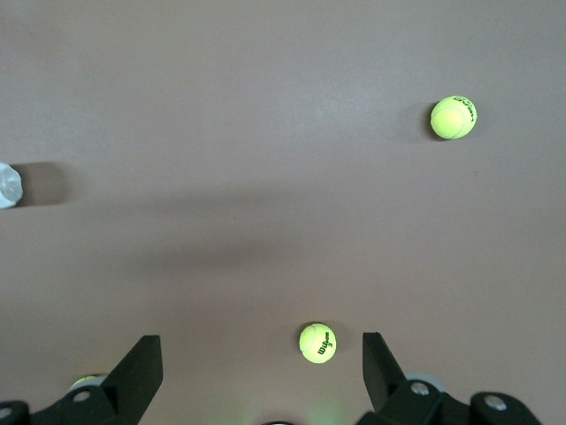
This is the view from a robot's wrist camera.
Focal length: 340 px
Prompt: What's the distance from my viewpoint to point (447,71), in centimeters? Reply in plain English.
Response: Along the camera's viewing axis, point (447,71) is 56.2cm out.

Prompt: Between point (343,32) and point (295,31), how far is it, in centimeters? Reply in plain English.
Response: The vector from point (295,31) to point (343,32) has a length of 7.8cm.

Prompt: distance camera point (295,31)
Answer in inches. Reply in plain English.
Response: From the viewpoint of this photo, point (295,31) is 21.8in away.

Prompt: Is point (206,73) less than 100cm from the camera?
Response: Yes

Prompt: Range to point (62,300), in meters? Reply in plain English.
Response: The estimated depth of point (62,300) from the camera is 0.655m.

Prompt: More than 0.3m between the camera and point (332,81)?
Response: Yes

